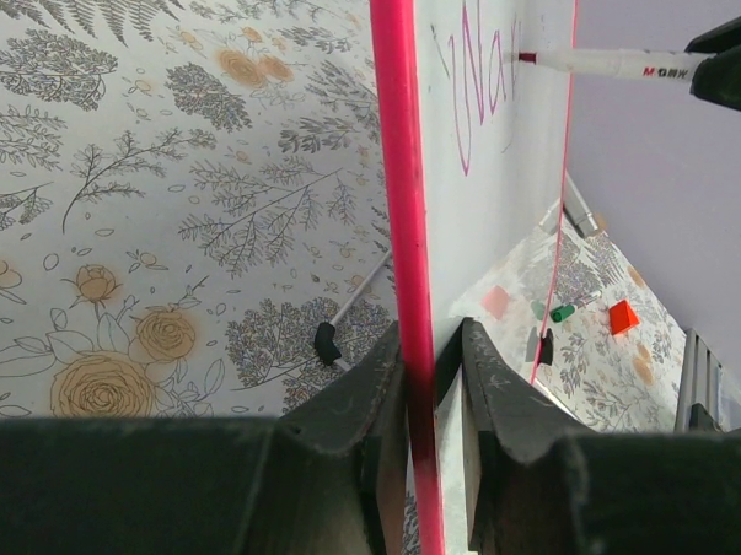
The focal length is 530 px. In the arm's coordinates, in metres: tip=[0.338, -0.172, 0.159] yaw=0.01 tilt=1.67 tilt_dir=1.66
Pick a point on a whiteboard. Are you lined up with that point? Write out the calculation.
Whiteboard: pixel (472, 104)
Going straight down, the gripper lands at: (433, 333)
Gap right in the image ≈ -0.031 m (as if seen from straight overhead; perspective puts the point's pixel right of the landing spot)
Gap up in the image ≈ 0.020 m
Image right, in the arm's axes = (cos(yaw), sin(yaw)) = (cos(0.01), sin(0.01)) = (1.000, 0.010)
Image up, in the arm's axes = (-sin(yaw), cos(yaw)) = (-0.010, 1.000)
Move = gap right · image right + gap up · image up = -0.031 · (1.000, 0.010) + 0.020 · (-0.010, 1.000) = (-0.031, 0.020) m
New position = tip + move = (0.338, -0.172) + (-0.031, 0.020) = (0.307, -0.152) m
Length of the move = √((-0.031)² + 0.020²) = 0.037 m
Lined up (within 0.02 m)? 0.037 ≥ 0.02, so no
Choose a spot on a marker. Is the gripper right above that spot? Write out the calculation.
Marker: pixel (632, 64)
Going straight down, the gripper lands at: (433, 333)
Gap right in the image ≈ 0.026 m
Gap up in the image ≈ 0.086 m
Image right, in the arm's axes = (cos(yaw), sin(yaw)) = (cos(0.01), sin(0.01)) = (1.000, 0.010)
Image up, in the arm's axes = (-sin(yaw), cos(yaw)) = (-0.010, 1.000)
Move = gap right · image right + gap up · image up = 0.026 · (1.000, 0.010) + 0.086 · (-0.010, 1.000) = (0.025, 0.086) m
New position = tip + move = (0.338, -0.172) + (0.025, 0.086) = (0.363, -0.086) m
Length of the move = √(0.025² + 0.086²) = 0.090 m
Lined up (within 0.02 m)? 0.090 ≥ 0.02, so no
